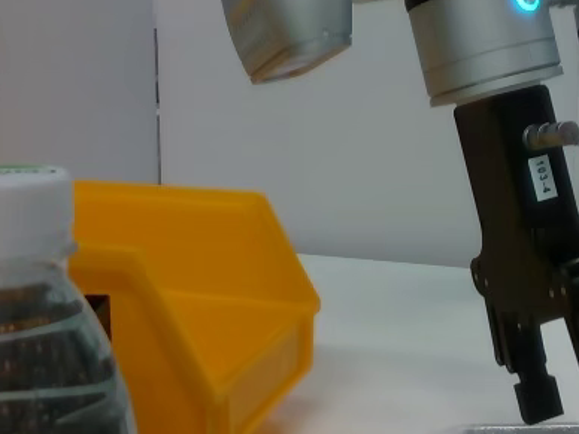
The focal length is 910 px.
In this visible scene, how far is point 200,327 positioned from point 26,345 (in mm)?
308

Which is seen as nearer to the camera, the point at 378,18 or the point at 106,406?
the point at 106,406

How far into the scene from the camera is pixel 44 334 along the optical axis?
0.215 m

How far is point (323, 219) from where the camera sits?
2.901ft

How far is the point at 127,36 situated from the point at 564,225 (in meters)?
0.571

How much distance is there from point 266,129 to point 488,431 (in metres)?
0.482

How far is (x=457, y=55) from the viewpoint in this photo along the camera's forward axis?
37.5cm

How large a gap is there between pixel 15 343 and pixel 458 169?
66.5cm

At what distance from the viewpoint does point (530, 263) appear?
1.265 ft

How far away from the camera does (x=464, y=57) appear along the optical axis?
1.224ft

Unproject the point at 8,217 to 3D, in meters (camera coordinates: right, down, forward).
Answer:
(-0.062, 0.000, 0.204)

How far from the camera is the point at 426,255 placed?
0.860 meters

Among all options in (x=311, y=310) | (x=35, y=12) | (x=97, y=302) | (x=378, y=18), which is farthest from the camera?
(x=378, y=18)

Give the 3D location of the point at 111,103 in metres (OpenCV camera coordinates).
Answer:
(-0.162, -0.104, 0.833)

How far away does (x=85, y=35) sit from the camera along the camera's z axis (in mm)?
788

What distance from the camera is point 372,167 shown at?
2.821ft

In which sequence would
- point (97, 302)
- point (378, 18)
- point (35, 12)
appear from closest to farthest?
point (97, 302) < point (35, 12) < point (378, 18)

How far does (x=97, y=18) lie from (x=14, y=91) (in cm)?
13.7

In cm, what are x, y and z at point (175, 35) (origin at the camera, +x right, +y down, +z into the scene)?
(-11.2, -17.9, 89.3)

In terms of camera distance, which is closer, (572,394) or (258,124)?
(572,394)

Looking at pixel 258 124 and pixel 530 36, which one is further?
pixel 258 124

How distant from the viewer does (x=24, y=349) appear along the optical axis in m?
0.212

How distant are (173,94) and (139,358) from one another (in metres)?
0.545
